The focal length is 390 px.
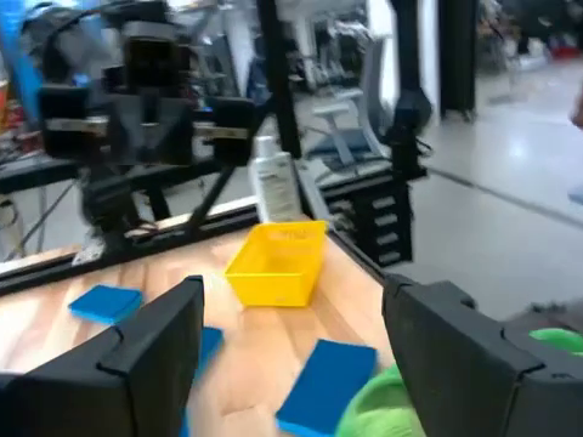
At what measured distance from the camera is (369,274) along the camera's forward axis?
1.804ft

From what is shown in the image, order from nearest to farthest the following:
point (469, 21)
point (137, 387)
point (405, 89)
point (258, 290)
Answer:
point (137, 387) → point (258, 290) → point (405, 89) → point (469, 21)

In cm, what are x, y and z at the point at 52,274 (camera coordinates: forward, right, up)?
(68.6, -43.9, -10.4)

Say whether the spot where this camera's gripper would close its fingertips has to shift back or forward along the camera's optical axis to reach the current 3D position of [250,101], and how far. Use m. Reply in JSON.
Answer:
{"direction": "forward", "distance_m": 0.253}

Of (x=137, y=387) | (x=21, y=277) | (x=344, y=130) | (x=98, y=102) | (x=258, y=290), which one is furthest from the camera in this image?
(x=344, y=130)

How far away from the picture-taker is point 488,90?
5.705 meters

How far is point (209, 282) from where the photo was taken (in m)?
0.599

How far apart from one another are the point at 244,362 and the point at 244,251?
175mm

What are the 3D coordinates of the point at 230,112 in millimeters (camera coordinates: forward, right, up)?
(361, -57, 98)

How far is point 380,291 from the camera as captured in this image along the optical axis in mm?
509

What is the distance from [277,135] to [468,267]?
1.876 m

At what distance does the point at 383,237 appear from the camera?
34.18 inches

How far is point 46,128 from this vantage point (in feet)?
1.057

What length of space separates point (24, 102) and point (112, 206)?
1.539 ft

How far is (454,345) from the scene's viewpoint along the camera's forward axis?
0.075 meters

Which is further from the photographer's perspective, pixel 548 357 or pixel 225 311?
pixel 225 311

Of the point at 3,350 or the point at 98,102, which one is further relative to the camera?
the point at 3,350

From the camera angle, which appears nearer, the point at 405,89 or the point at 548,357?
the point at 548,357

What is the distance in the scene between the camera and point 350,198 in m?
0.825

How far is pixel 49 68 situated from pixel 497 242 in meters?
2.512

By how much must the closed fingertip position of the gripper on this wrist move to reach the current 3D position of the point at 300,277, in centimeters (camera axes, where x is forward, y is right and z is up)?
(36.8, 0.9, -5.1)

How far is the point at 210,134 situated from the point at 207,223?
1.403 feet

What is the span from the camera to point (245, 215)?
78.2cm

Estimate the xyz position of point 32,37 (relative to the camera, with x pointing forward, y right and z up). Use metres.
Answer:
(0.539, -0.376, 0.264)

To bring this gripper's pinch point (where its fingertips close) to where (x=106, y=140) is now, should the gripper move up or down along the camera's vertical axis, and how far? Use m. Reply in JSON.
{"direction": "up", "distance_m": 0.089}

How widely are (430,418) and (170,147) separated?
297 millimetres

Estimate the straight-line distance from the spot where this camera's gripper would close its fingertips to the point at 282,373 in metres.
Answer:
0.324
